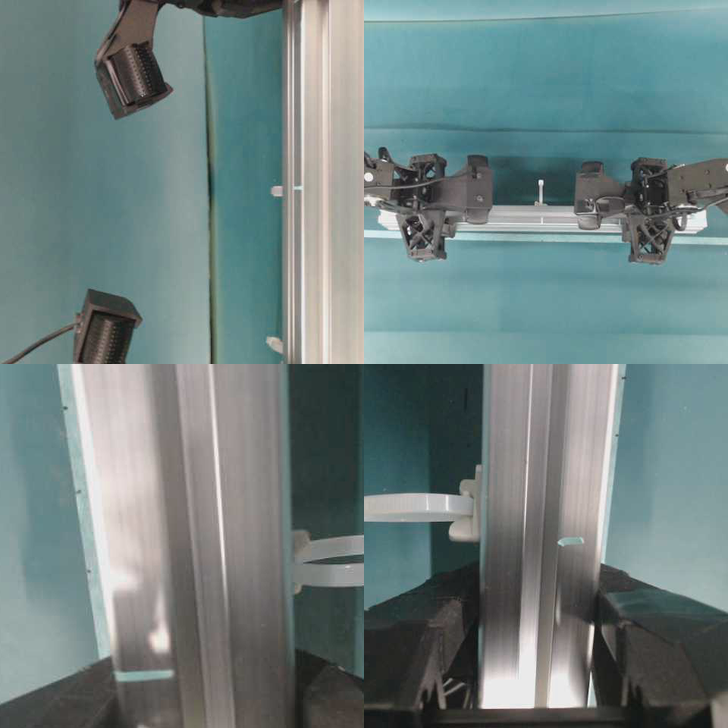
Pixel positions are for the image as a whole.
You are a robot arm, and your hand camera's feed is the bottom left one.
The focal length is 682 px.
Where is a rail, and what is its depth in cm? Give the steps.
Position in the image: (189, 520)
Opposite edges: (107, 611), (291, 605)
Size in the image = √((291 − 107)² + (611 − 605)²) = 184 px
Actual size ≈ 3.0 cm
Depth = focal length × actual size ÷ size in the image = 682 × 3.0 ÷ 184 = 11.1 cm
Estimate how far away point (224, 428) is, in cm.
10.4
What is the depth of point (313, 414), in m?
0.154
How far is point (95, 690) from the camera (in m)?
0.115
